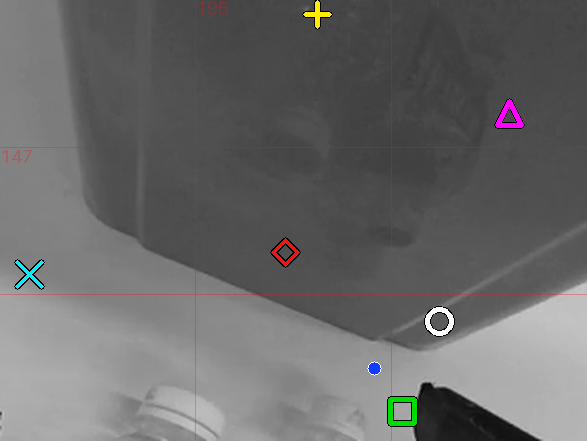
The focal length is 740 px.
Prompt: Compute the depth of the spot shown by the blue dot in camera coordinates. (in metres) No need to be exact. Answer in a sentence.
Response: From the viewpoint of this photo, the spot shown by the blue dot is 0.41 m away.

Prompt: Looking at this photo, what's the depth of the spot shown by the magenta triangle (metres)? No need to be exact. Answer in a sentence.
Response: Measured from the camera, the spot shown by the magenta triangle is 0.22 m away.

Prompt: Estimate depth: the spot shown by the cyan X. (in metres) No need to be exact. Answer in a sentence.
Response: By my estimate, the spot shown by the cyan X is 0.38 m from the camera.

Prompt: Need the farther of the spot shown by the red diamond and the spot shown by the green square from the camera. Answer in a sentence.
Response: For the spot shown by the red diamond versus the spot shown by the green square, the deeper object is the spot shown by the green square.

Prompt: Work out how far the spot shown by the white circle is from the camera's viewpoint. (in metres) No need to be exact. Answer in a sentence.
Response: The estimated depth of the spot shown by the white circle from the camera is 0.37 m.

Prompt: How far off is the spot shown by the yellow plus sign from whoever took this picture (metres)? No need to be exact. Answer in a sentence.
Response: From the lens, the spot shown by the yellow plus sign is about 0.21 m away.

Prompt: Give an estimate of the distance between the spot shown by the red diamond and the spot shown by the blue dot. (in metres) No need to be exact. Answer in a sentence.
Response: The distance of the spot shown by the red diamond from the spot shown by the blue dot is about 0.10 m.

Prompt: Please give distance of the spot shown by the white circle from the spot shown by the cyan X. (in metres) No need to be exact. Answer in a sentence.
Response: As the crow flies, the spot shown by the white circle to the spot shown by the cyan X is 0.22 m.

